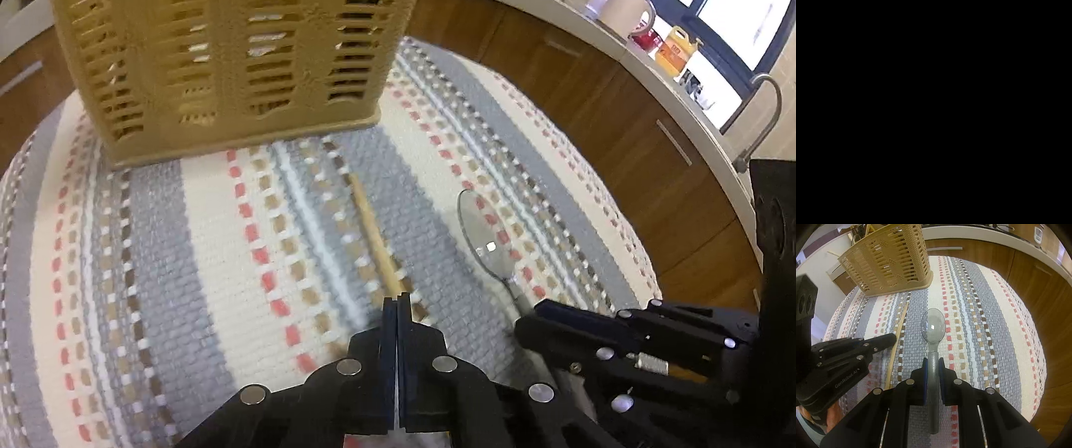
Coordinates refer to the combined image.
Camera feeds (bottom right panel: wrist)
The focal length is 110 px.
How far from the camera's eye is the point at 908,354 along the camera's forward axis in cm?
14.4

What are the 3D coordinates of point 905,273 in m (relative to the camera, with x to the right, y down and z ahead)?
(-0.053, -0.117, 0.170)

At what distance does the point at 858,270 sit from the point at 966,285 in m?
0.23

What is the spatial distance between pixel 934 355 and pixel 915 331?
0.05 metres

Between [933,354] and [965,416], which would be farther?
[933,354]

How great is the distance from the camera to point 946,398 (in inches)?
2.63

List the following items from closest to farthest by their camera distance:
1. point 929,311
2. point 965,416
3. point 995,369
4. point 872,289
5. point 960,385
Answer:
point 965,416 → point 960,385 → point 995,369 → point 929,311 → point 872,289

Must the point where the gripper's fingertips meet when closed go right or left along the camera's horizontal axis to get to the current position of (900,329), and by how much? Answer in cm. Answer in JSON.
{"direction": "left", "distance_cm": 5.4}

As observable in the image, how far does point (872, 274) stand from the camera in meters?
0.16

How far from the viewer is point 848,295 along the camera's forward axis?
288 mm

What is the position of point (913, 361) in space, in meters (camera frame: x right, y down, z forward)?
(-0.026, 0.035, 0.138)

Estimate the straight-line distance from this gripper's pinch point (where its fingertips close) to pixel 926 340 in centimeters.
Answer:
3.5

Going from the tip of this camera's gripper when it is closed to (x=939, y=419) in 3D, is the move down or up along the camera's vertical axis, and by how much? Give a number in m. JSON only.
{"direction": "down", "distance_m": 0.065}

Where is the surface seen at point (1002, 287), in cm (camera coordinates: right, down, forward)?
(14.3, -10.0, 16.9)

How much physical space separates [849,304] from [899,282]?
0.691 feet

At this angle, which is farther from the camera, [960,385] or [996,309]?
[996,309]

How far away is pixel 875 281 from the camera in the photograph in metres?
0.18

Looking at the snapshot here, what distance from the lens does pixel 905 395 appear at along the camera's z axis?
0.07m

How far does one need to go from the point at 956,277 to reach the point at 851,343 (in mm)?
226

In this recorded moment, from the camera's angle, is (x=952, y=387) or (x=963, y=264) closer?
(x=952, y=387)

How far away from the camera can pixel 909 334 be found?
0.516 feet

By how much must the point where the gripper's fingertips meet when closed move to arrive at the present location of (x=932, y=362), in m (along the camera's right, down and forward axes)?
(-0.002, -0.006, -0.011)

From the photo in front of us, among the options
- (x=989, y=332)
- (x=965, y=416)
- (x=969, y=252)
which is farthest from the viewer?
(x=969, y=252)

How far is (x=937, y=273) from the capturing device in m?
0.22

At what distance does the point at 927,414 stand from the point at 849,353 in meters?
0.11

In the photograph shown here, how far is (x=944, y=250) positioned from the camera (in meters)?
0.30

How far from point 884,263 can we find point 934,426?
0.819ft
